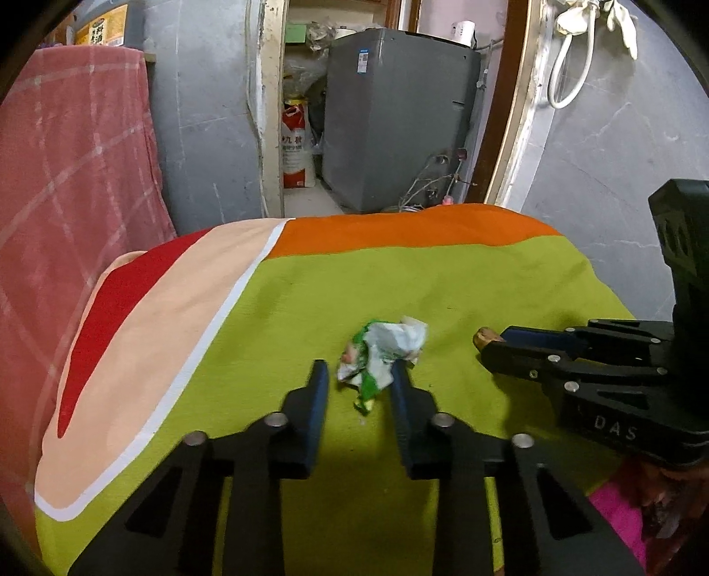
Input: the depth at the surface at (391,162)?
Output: It's roughly 0.955 meters from the lens.
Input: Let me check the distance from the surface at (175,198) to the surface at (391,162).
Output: Straight line: 0.787 meters.
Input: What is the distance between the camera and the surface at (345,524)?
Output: 0.078 meters, roughly.
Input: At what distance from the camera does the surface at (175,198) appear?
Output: Roughly 0.452 meters from the viewpoint.
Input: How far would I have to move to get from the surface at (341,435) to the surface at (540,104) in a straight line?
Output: Straight line: 0.957 meters.
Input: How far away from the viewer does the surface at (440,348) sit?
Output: Roughly 0.146 meters.
